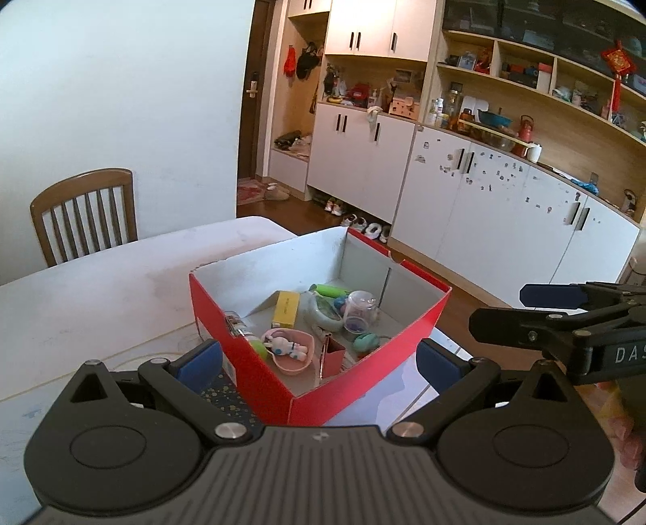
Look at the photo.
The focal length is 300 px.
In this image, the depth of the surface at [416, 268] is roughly 0.43 meters.
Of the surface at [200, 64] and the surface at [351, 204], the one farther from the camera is the surface at [351, 204].
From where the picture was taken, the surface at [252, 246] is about 0.63 meters away.
